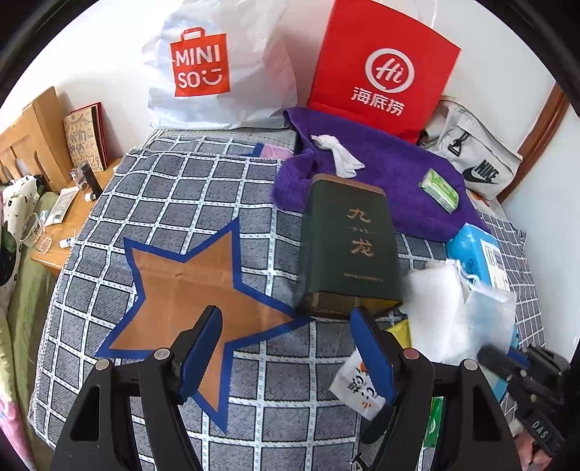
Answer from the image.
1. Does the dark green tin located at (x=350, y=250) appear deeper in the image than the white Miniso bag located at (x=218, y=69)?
No.
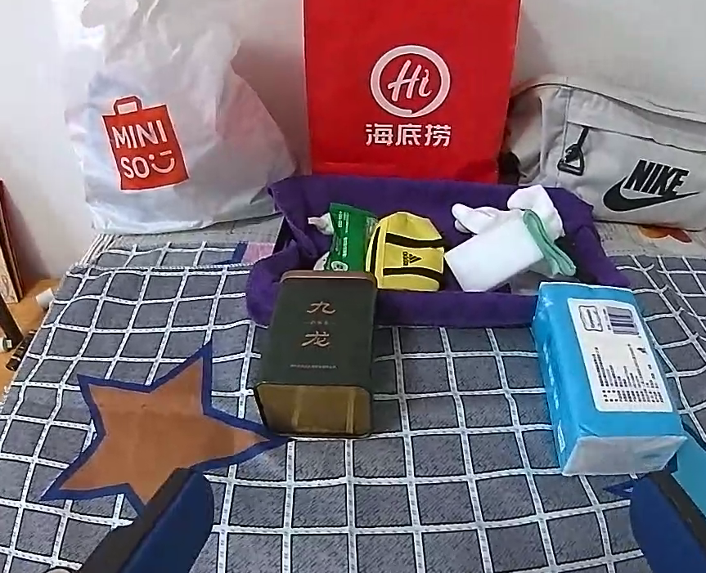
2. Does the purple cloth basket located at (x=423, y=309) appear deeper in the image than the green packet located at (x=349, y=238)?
No.
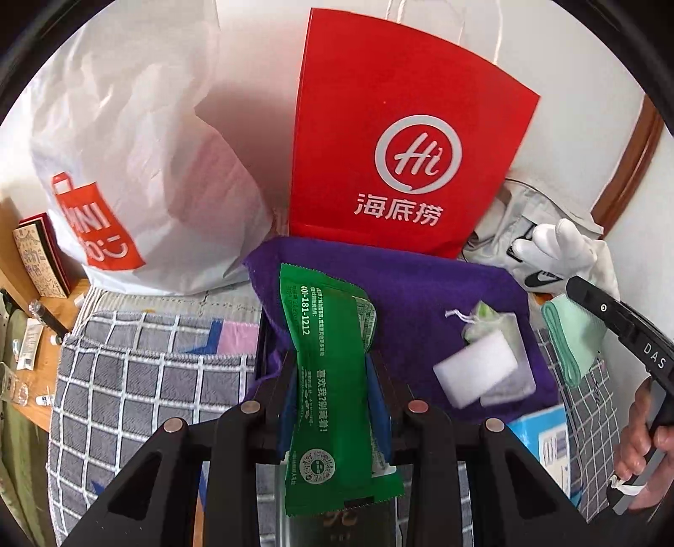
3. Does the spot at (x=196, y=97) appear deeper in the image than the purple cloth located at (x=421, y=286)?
No.
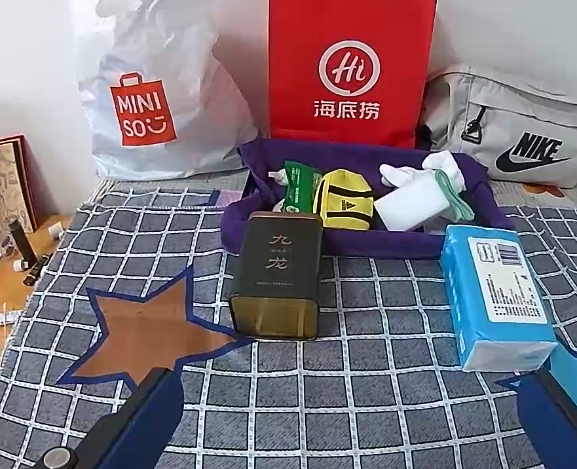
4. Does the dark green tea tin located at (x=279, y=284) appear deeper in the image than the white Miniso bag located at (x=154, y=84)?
No.
